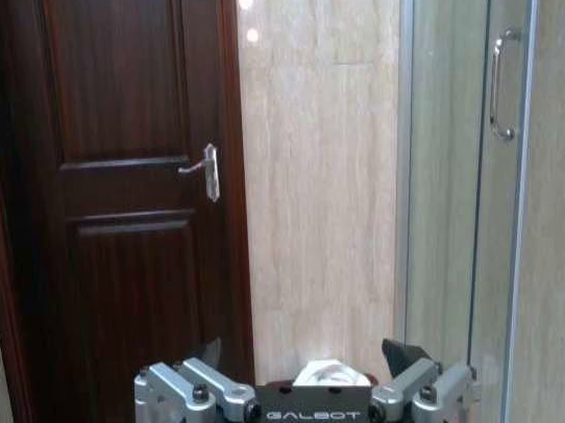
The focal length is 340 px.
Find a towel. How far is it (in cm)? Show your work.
Position in the image: (329, 373)
Edges: (299, 373), (363, 373)
Apparent size = 363 - 299 = 64 px
Real size ≈ 21.1 cm
Distance = focal length * real size / apparent size = 340 * 21.1 / 64 = 112.1 cm
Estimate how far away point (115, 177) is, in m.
1.15
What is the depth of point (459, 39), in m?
0.82
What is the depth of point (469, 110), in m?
0.78
